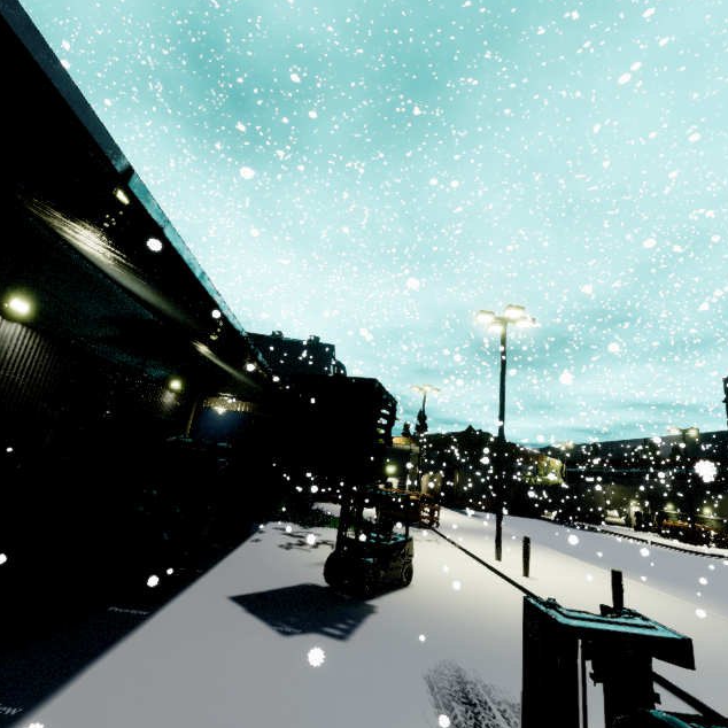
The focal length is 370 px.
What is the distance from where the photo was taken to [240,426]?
869 inches

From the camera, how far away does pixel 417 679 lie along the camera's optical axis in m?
5.16

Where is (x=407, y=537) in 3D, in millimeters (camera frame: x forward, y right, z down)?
(9576, 1115, 4552)

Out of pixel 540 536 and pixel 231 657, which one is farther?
pixel 540 536

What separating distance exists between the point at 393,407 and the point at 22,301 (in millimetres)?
10036

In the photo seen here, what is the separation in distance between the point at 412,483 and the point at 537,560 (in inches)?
595

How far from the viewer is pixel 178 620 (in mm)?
5972

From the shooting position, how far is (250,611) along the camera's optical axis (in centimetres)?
669

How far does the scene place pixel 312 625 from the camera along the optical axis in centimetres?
646

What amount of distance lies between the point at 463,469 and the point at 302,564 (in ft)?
91.8

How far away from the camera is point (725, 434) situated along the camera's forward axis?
36.6 meters

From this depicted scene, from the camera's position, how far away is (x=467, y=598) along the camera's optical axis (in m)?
9.12

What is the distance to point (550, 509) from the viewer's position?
39830 mm

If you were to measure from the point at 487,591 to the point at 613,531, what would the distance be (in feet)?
114

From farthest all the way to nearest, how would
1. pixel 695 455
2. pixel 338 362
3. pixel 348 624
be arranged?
1. pixel 695 455
2. pixel 338 362
3. pixel 348 624

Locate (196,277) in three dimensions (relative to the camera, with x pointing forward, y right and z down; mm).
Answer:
(6070, -2764, -1425)

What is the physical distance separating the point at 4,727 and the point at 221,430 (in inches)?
758

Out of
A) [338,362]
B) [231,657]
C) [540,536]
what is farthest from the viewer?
[338,362]

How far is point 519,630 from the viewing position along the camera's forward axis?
747cm

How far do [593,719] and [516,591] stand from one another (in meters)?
5.98

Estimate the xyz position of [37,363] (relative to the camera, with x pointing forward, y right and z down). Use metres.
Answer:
(10.43, -9.29, -0.01)

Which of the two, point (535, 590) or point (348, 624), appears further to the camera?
point (535, 590)

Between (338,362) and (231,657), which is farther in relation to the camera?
(338,362)
